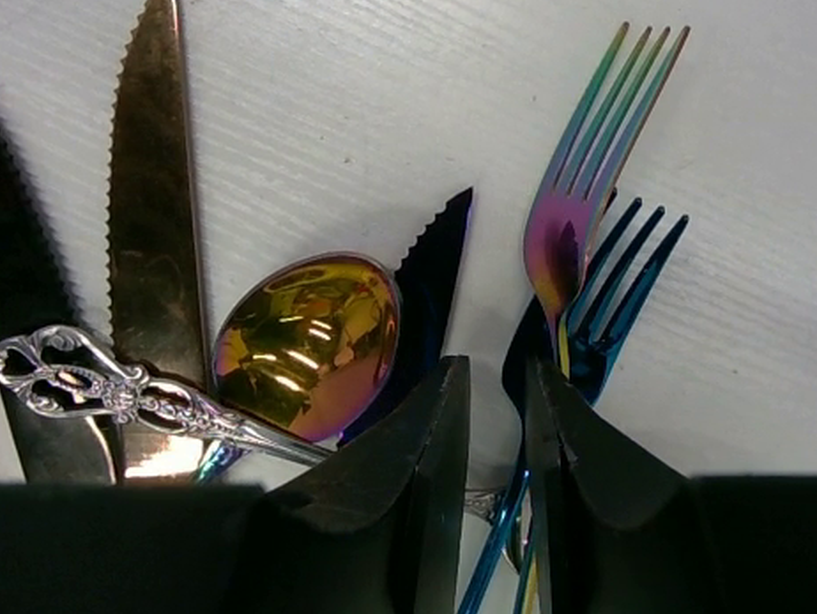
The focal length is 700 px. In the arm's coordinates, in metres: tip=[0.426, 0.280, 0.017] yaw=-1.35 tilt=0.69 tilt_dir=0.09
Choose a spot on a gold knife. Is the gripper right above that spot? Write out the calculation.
Gold knife: at (152, 252)
Where the gripper would land: (491, 361)
Gap right in the picture: about -0.070 m
Gap up in the picture: about 0.027 m
Picture right, in the arm's axes = (cos(yaw), sin(yaw)) = (cos(-1.35), sin(-1.35)) = (0.219, -0.976)
Picture up, in the arm's axes = (-sin(yaw), cos(yaw)) = (0.976, 0.219)
Move = gap right * picture right + gap up * picture up = -0.070 * (0.219, -0.976) + 0.027 * (0.976, 0.219) = (0.011, 0.074) m
Target = tip + move = (0.426, 0.280) + (0.011, 0.074) = (0.437, 0.354) m
Distance to move = sqrt(0.011^2 + 0.074^2) = 0.075 m
Lined up (within 0.02 m)? 0.075 >= 0.02, so no
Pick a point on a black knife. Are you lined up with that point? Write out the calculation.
Black knife: at (18, 287)
Where the gripper would land: (491, 361)
Gap right in the picture: about -0.098 m
Gap up in the picture: about 0.021 m
Picture right, in the arm's axes = (cos(yaw), sin(yaw)) = (cos(-1.35), sin(-1.35)) = (0.219, -0.976)
Picture up, in the arm's axes = (-sin(yaw), cos(yaw)) = (0.976, 0.219)
Move = gap right * picture right + gap up * picture up = -0.098 * (0.219, -0.976) + 0.021 * (0.976, 0.219) = (-0.001, 0.100) m
Target = tip + move = (0.426, 0.280) + (-0.001, 0.100) = (0.425, 0.380) m
Distance to move = sqrt((-0.001)^2 + 0.100^2) = 0.100 m
Lined up (within 0.02 m)? 0.100 >= 0.02, so no
